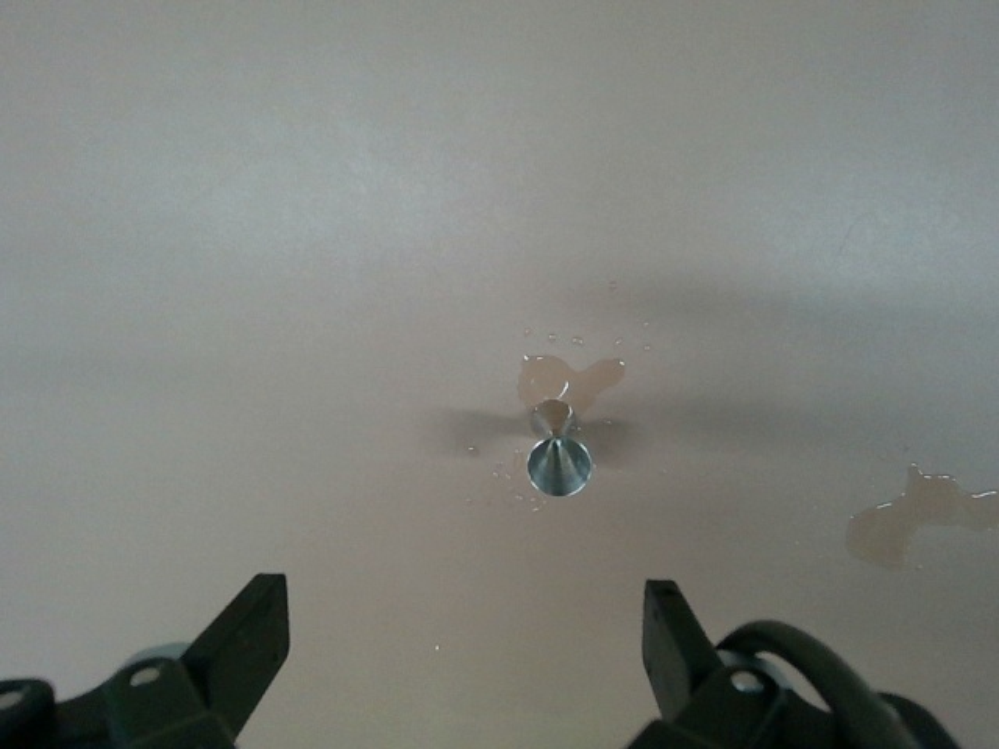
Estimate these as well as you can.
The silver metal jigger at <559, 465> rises 0.112 metres from the tabletop.
